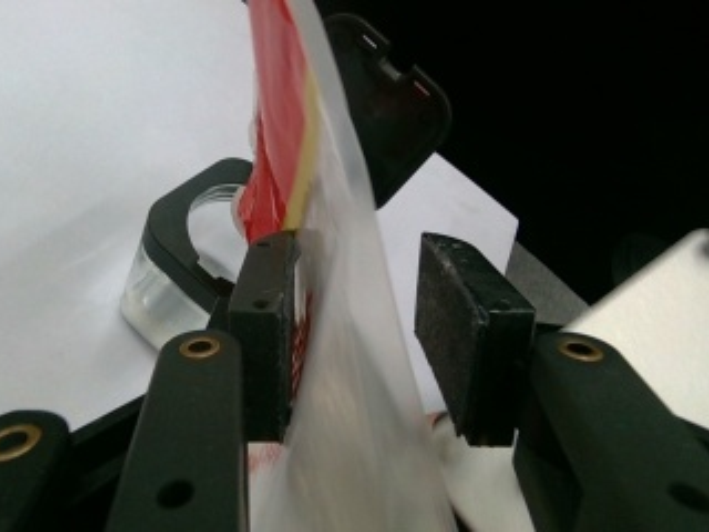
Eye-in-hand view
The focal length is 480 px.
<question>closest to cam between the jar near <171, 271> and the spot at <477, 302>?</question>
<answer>The spot at <477, 302>.</answer>
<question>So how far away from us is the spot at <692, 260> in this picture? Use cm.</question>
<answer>10.7 cm.</answer>
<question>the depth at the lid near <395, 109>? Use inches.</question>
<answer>8.2 in.</answer>
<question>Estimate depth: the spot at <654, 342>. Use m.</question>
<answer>0.103 m.</answer>
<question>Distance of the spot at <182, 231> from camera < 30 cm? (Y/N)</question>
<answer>Y.</answer>
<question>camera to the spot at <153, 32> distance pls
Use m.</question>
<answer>0.367 m.</answer>
